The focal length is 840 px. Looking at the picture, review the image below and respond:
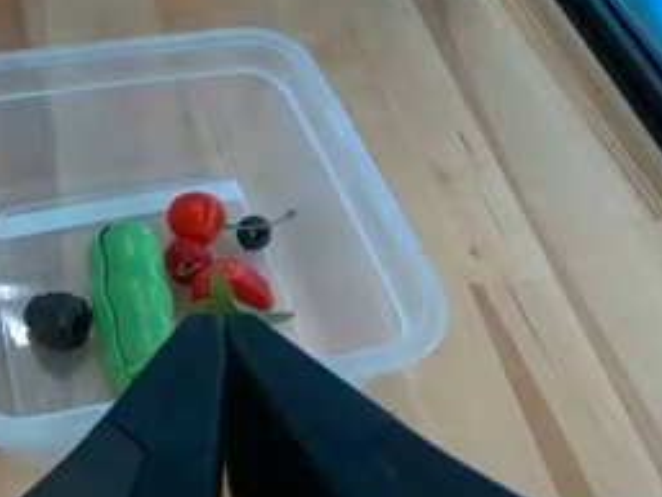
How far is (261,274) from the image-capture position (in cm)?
36.8

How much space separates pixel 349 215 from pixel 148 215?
3.71 inches

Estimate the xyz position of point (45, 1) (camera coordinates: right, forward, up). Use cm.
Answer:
(-16.2, 45.3, 14.2)

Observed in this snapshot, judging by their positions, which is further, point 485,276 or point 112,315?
point 485,276

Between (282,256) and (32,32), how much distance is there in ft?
0.636

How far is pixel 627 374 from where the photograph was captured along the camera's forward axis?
394 millimetres

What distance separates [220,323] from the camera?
0.338ft

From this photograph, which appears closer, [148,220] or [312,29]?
[148,220]

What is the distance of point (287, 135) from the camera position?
379 millimetres

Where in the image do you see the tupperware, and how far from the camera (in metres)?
(343, 127), 0.352 metres

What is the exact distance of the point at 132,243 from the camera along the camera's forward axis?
33.2cm

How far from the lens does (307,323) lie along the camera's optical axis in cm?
36.1

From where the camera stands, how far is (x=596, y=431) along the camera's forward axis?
372 mm

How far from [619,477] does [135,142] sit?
0.800 feet

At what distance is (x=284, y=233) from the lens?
1.259 feet

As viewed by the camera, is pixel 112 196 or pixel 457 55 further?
pixel 457 55

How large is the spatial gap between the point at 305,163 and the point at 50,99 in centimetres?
11.4

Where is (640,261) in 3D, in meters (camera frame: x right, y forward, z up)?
(0.142, 0.438, -0.005)
